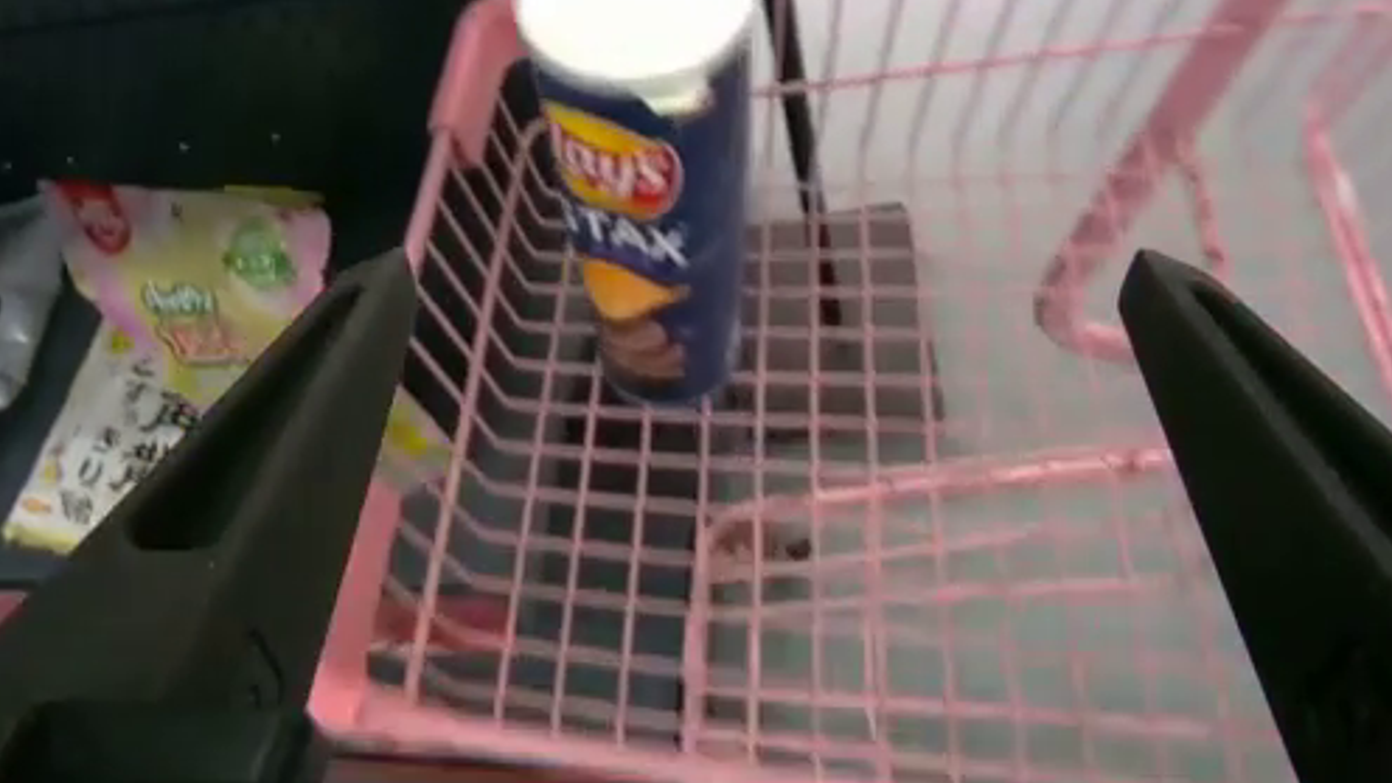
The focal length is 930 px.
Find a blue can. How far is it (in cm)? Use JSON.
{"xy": [644, 99], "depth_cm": 25.6}
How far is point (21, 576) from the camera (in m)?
0.55
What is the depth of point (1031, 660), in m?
0.84
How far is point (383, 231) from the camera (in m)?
0.63
